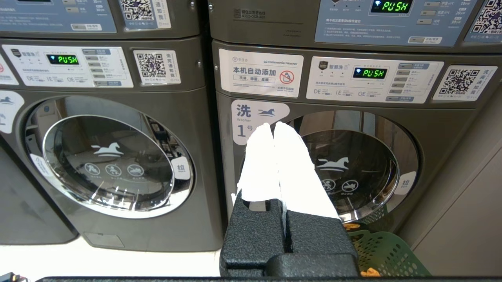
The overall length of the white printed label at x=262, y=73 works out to 7.4in.
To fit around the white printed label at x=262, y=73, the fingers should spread 3.9in.
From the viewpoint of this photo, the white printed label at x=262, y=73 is 23.4in away.
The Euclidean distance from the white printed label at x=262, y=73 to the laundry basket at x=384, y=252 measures 34.9in.
